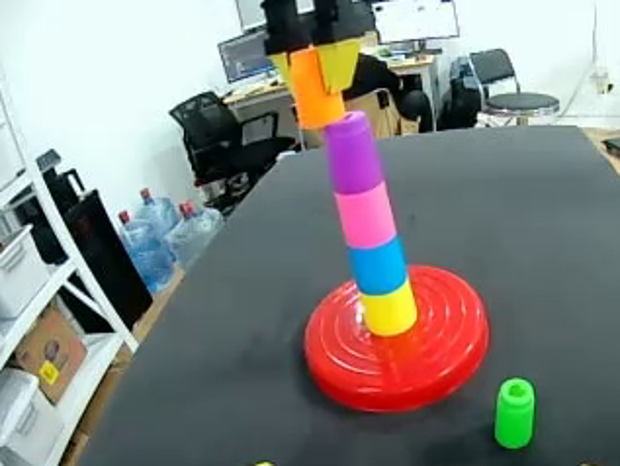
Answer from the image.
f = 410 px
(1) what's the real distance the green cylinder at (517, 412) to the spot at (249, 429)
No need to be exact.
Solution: 0.23 m
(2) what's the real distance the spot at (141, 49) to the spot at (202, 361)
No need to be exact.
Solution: 2.54 m
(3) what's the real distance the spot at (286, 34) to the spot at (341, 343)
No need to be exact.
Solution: 0.26 m
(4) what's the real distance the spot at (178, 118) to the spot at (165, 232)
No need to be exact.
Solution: 0.62 m
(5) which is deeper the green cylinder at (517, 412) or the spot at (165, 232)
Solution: the spot at (165, 232)
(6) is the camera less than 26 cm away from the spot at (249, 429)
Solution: nope
